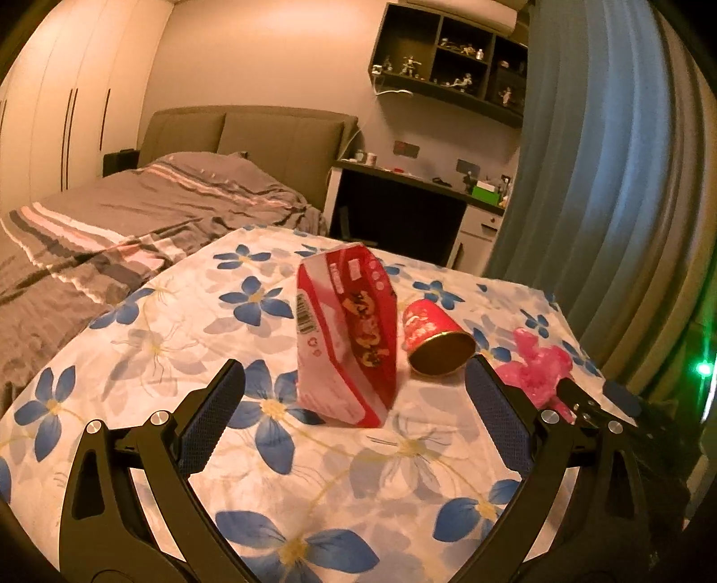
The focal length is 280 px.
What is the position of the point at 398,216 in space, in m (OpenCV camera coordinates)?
(0.260, -0.410, 1.588)

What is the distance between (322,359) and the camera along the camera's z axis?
0.21 meters

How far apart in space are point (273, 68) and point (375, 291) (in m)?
2.16

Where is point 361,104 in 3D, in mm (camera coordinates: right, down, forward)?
(44, -1259, 1608)

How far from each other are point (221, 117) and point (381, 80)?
117.0cm

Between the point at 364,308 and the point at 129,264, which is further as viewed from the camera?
the point at 129,264

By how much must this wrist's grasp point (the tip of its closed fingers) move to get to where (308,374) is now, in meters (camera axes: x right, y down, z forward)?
(-0.035, 0.034, 0.070)

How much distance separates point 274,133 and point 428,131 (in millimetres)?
1050

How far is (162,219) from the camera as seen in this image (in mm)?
829

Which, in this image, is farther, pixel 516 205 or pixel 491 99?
pixel 491 99

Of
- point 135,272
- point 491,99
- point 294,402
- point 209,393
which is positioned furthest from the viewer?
point 491,99

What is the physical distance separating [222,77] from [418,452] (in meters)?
2.54

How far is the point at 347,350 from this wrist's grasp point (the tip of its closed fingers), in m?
0.10

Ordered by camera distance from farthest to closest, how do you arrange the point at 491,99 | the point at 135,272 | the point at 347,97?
the point at 347,97 > the point at 491,99 > the point at 135,272

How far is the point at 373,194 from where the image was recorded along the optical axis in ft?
5.25

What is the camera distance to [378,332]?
0.817 ft

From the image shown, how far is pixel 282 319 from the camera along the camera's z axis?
12.90 inches

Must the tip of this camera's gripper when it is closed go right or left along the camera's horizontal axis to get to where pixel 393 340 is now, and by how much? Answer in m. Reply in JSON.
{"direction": "right", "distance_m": 0.038}

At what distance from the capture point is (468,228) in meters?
1.34

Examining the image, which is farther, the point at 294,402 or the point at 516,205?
the point at 516,205

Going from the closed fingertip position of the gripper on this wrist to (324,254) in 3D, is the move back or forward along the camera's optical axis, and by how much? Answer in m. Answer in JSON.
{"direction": "forward", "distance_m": 0.077}

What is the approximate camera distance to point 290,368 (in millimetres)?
260

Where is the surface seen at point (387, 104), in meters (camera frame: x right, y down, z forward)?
(0.228, -1.257, 1.595)

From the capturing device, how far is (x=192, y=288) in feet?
1.09

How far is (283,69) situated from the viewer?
1.51 meters

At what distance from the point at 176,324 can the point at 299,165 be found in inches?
59.76

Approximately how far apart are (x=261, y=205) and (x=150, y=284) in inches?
41.66
